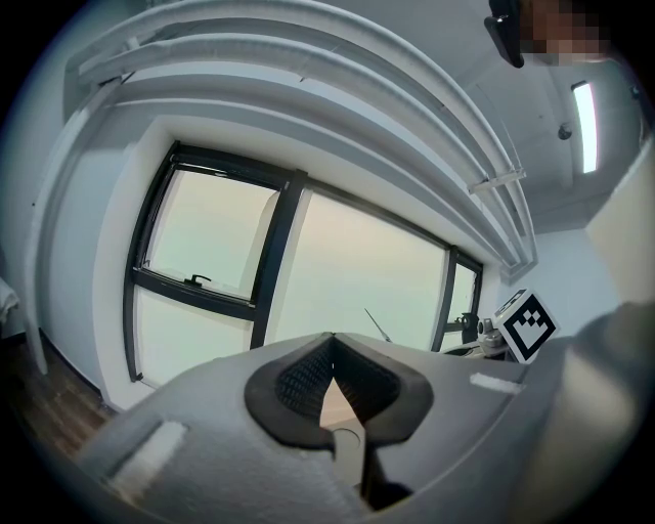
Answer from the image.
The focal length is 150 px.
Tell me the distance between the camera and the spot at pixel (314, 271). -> Roughly 0.984 m
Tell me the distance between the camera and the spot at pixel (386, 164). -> Roughly 0.811 m
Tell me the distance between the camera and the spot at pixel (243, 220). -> Roughly 0.839 m
